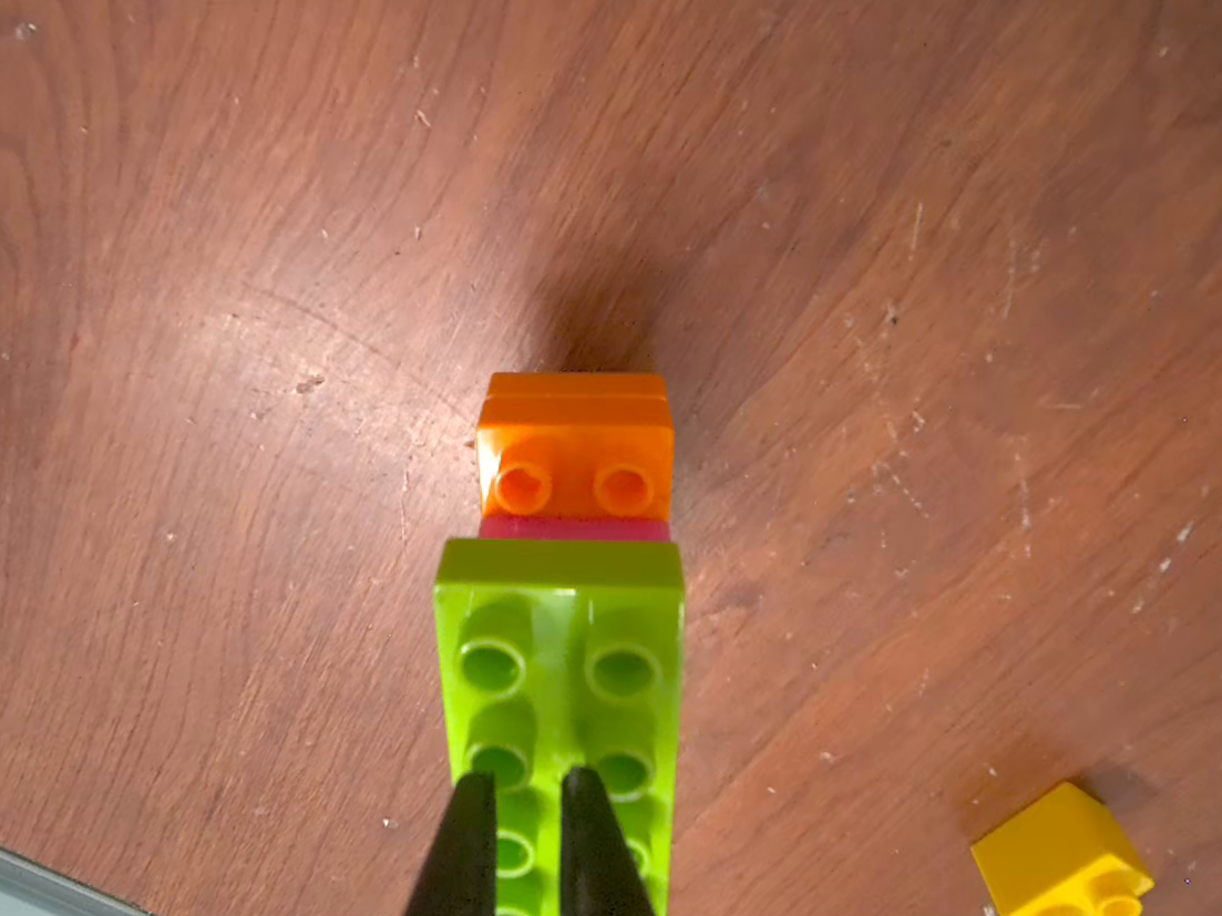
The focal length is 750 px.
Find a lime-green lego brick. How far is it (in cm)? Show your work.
Location: (560, 616)
Edges: (449, 743), (678, 743)
Size in the image = 678 − 449 = 229 px
Physical size ≈ 3.1 cm
Depth = focal length × physical size / size in the image = 750 × 3.1 / 229 = 10.2 cm
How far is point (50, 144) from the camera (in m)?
0.152
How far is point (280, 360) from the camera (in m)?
0.164
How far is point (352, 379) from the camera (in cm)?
16.4
